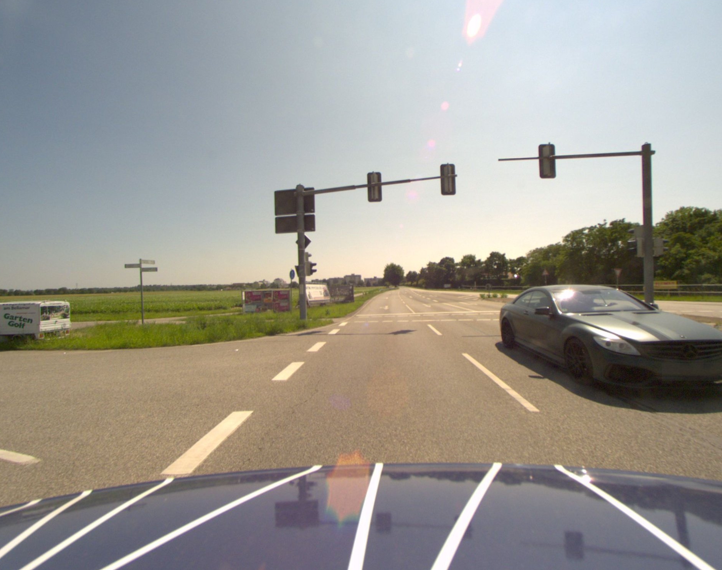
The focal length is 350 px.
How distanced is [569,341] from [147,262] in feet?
60.9

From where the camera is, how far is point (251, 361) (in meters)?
8.55

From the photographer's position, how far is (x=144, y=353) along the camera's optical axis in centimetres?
1061

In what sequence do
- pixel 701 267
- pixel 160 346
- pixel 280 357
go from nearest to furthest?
pixel 280 357
pixel 160 346
pixel 701 267

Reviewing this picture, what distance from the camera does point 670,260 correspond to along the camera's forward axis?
53.3 meters

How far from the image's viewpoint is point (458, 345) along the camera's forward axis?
9113mm

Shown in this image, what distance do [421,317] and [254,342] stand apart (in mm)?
8645

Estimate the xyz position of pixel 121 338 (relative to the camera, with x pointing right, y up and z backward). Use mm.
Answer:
(-8821, -1983, -13448)

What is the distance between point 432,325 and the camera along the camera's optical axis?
553 inches

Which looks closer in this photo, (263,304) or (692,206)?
(263,304)

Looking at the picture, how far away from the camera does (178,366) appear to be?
27.3ft

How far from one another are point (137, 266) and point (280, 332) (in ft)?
30.1

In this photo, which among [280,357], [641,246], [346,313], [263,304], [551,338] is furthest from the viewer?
[263,304]

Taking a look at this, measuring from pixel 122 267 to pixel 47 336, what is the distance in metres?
5.71

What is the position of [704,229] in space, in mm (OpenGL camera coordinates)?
(59365, 9454, -57130)

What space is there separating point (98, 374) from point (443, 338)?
8.66 m

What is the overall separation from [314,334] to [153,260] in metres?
10.2

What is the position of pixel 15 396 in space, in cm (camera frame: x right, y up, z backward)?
(-594, -194, -636)

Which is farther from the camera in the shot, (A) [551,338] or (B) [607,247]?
(B) [607,247]

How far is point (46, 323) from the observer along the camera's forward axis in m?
12.2

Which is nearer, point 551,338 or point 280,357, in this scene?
point 551,338

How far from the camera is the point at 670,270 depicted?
55.0 metres

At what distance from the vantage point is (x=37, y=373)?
27.3ft
